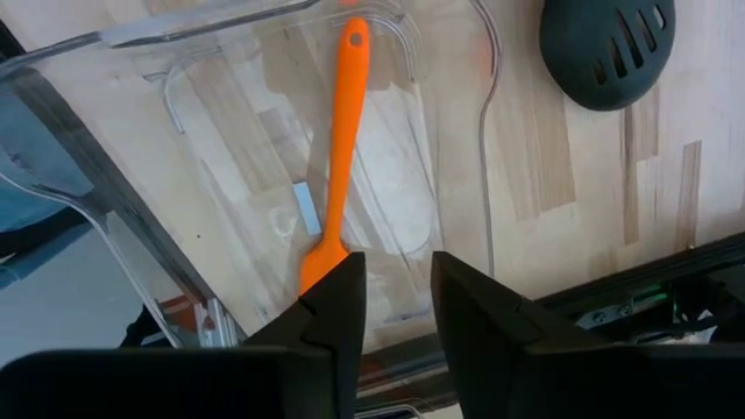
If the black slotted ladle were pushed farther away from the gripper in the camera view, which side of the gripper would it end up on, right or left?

right

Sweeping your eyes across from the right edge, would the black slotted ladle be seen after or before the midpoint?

before

